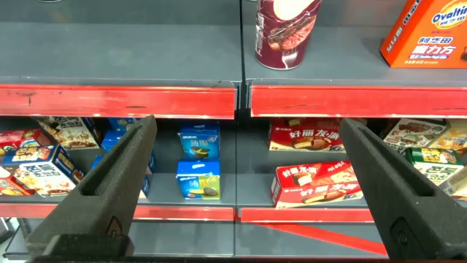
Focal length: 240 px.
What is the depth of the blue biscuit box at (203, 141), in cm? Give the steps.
Actual size ≈ 9.0 cm
Opposite edges: (181, 141), (219, 141)
Size in pixels = 219 - 181 = 38 px
Depth = focal length * actual size / size in pixels = 240 * 9.0 / 38 = 56.8 cm
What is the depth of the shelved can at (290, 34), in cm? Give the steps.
Actual size ≈ 6.3 cm
Opposite edges: (256, 33), (310, 35)
Size in pixels = sqrt((310 - 256)^2 + (35 - 33)^2) = 54 px
Depth = focal length * actual size / size in pixels = 240 * 6.3 / 54 = 28.0 cm
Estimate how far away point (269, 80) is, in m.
0.29
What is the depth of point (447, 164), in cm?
47.3
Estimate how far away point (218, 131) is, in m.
0.56
